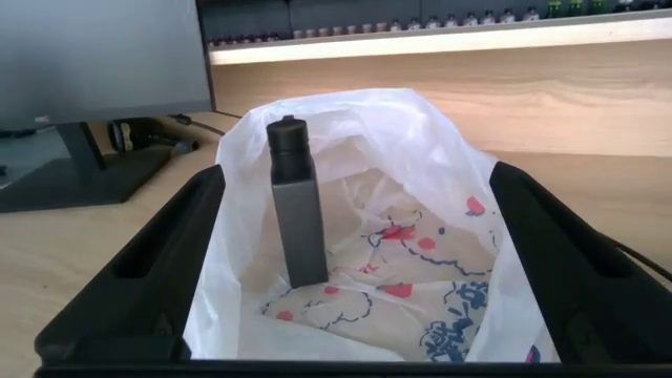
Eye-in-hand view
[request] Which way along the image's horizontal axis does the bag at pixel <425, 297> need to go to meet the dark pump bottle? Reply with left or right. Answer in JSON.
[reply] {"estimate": "left"}
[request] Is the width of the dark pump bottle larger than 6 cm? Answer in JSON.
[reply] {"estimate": false}
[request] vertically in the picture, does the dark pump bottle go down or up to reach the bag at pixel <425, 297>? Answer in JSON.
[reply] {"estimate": "down"}
